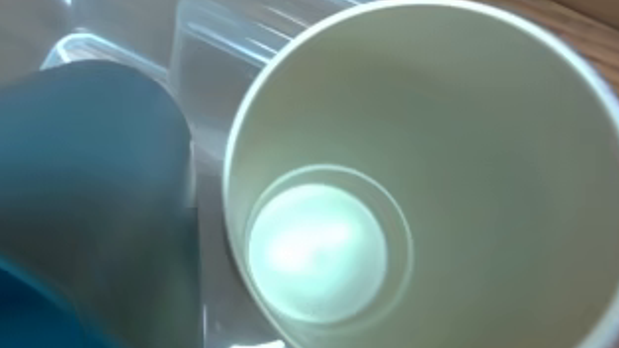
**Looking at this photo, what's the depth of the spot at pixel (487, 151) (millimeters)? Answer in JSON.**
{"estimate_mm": 204}

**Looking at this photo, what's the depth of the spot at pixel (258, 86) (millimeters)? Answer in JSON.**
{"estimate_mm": 144}

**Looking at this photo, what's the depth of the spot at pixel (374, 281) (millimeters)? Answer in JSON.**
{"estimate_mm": 302}

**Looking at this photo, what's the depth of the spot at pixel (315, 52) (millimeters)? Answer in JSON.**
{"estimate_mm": 159}

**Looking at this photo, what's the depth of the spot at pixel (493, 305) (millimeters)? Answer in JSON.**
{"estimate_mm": 203}

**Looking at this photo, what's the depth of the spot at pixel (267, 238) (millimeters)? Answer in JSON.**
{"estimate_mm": 315}

